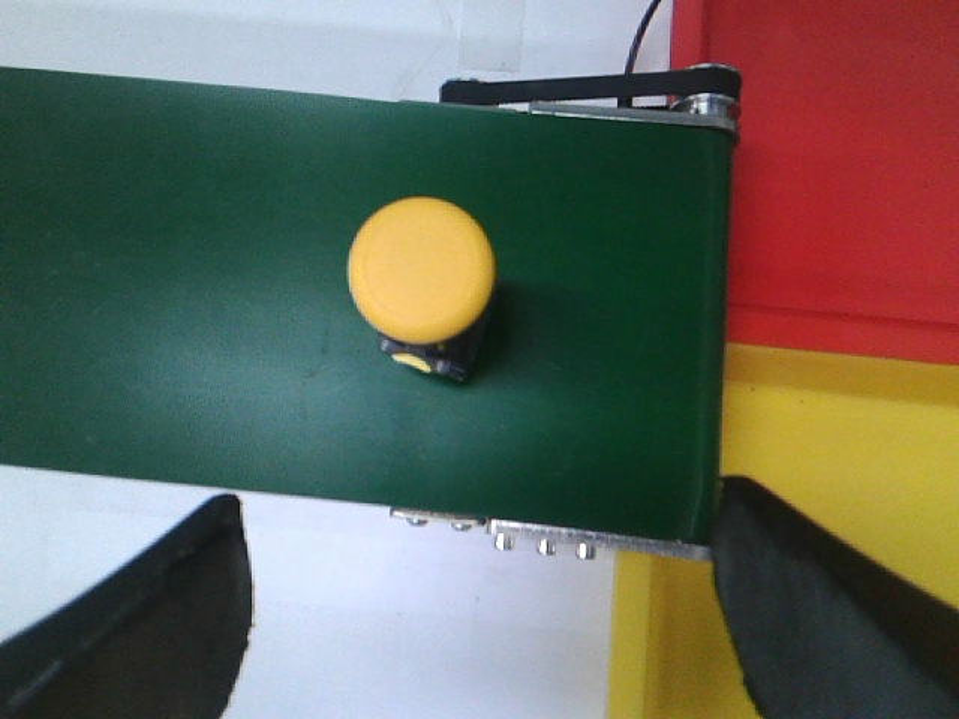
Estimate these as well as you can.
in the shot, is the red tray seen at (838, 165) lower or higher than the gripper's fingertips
Higher.
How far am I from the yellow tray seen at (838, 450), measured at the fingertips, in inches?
Approx. 9.9 in.
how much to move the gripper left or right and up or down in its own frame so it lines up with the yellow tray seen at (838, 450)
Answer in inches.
5.9 in right; 3.3 in down.
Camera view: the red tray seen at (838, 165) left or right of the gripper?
Right.
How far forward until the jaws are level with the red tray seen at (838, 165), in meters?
Approx. 0.254 m.
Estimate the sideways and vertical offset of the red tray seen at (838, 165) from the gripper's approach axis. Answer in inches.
6.4 in right; 1.0 in up.
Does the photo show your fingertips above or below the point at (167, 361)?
Below.
